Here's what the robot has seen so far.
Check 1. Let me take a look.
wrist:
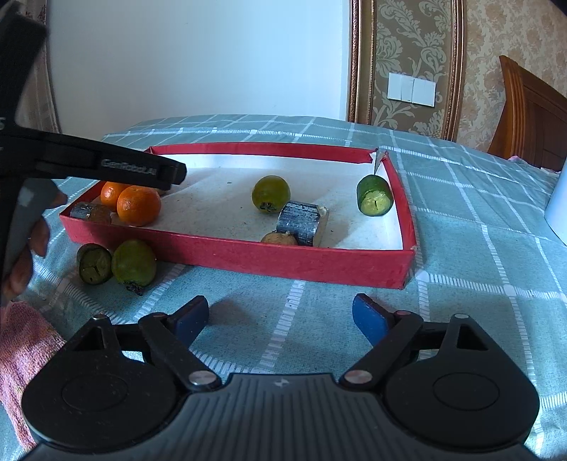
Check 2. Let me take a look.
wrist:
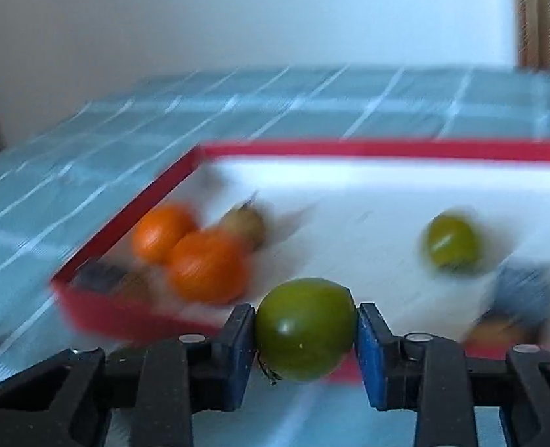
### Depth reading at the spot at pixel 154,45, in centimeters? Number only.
95.4

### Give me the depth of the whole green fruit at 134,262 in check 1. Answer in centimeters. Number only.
15.9

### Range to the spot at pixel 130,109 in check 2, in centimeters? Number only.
66.5

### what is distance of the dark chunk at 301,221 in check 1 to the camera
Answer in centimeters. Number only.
18.2

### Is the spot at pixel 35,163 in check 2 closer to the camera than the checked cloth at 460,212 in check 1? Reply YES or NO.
NO

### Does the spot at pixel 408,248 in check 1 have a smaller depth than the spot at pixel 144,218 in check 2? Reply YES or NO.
YES

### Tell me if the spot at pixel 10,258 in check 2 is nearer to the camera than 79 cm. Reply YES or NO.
YES

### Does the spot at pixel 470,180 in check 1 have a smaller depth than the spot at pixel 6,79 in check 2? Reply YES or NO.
YES

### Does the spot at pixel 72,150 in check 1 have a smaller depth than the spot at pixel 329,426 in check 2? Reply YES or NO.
YES

